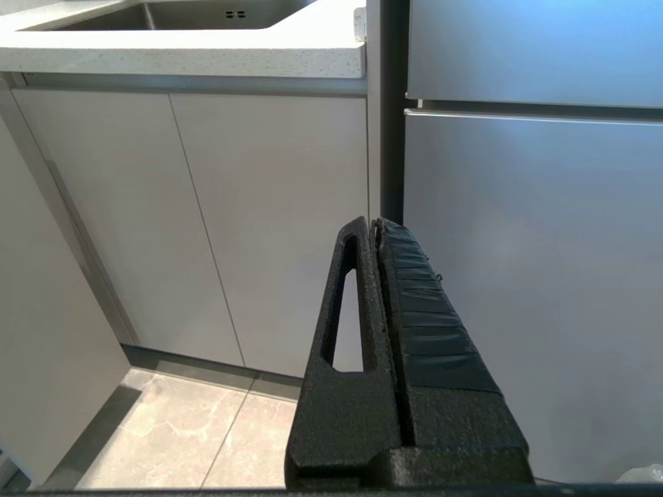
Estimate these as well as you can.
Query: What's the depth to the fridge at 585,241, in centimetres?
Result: 51 centimetres
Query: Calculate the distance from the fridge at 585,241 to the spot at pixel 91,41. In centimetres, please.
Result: 74 centimetres
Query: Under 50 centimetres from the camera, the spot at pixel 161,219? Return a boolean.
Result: False
